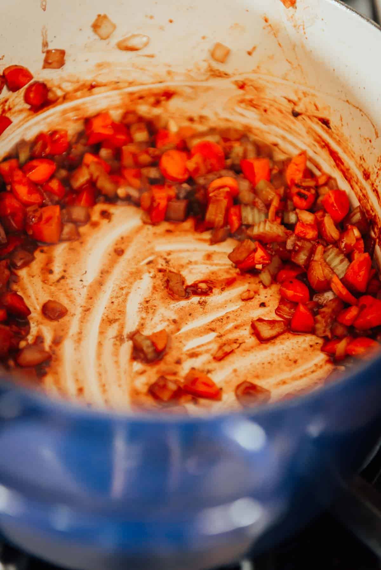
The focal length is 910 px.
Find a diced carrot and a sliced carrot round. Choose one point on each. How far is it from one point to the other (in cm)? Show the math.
Diced carrot: pixel (358, 272), depth ≈ 41.8 cm
Sliced carrot round: pixel (201, 385), depth ≈ 39.4 cm
Offset in the image plane ≈ 8.8 cm
Depth offset = 41.8 - 39.4 = 2.4 cm
Straight-line distance = √(offset in the image plane² + depth offset²) = √(8.8² + 2.4²) = 9.1 cm
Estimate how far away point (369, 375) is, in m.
0.297
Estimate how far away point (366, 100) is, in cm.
39.9
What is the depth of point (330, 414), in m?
0.294
